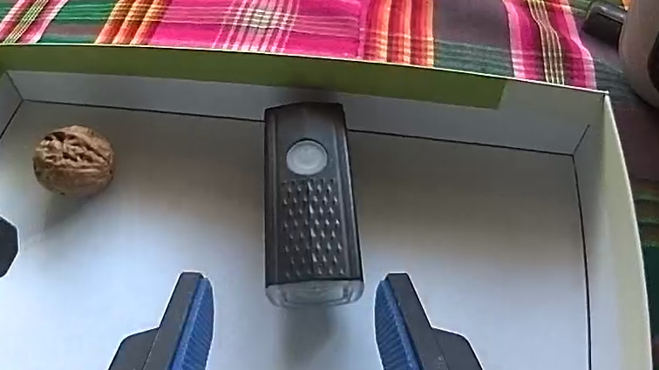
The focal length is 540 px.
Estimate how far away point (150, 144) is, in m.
0.202
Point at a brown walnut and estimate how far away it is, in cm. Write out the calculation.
Pixel: (72, 161)
Endpoints: (73, 125), (73, 198)
Size in the image = 198 - 125 = 73 px
Actual size ≈ 2.5 cm
Depth = focal length * actual size / size in the image = 540 * 2.5 / 73 = 18.5 cm
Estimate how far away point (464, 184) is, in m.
0.181
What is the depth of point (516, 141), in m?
0.184
